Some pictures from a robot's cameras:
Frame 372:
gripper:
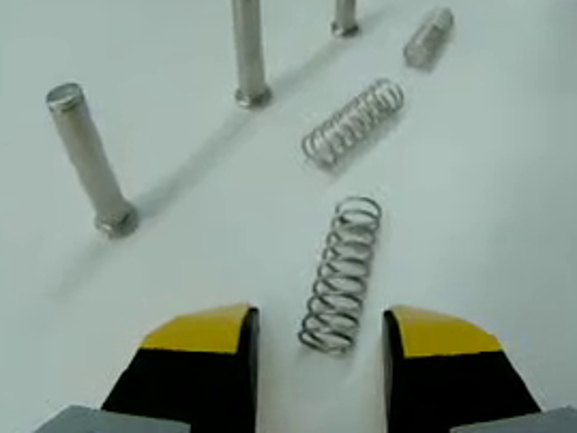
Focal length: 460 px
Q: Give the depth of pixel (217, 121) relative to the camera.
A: ~7.8 inches
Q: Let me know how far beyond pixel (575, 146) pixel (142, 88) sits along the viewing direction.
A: ~1.5 inches
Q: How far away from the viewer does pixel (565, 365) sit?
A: ~4.6 inches
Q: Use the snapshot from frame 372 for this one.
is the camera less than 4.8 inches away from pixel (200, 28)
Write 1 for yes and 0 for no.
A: 0
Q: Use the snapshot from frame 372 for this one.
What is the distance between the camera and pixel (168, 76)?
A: ~8.7 inches
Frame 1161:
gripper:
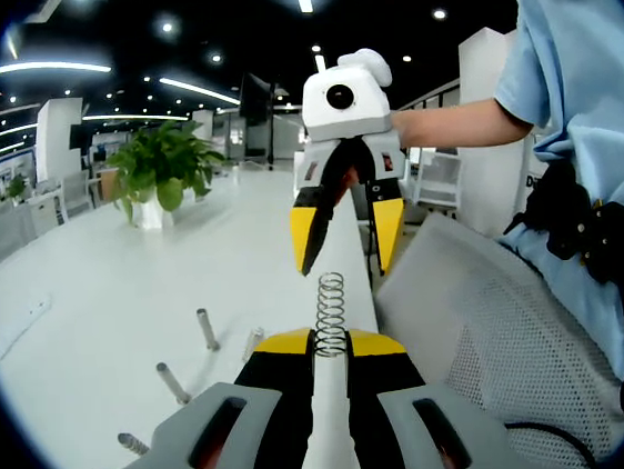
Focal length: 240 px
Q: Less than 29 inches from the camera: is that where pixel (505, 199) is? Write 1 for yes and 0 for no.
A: 0
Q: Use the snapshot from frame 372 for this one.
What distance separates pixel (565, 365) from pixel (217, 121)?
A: ~6.6 inches
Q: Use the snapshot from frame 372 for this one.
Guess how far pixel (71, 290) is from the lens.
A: ~5.6 inches
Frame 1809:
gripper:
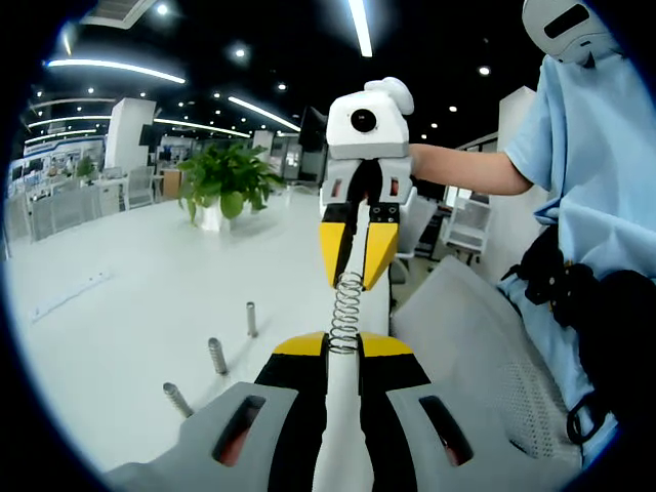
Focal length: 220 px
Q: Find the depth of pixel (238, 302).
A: ~13.7 inches
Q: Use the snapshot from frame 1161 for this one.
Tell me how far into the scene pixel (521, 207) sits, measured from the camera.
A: ~43.9 inches
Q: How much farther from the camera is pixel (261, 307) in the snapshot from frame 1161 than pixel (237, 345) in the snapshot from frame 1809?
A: 2.8 inches
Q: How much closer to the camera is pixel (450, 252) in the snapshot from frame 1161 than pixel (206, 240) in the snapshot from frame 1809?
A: 12.6 inches
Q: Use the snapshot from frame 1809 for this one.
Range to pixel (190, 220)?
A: ~27.8 inches
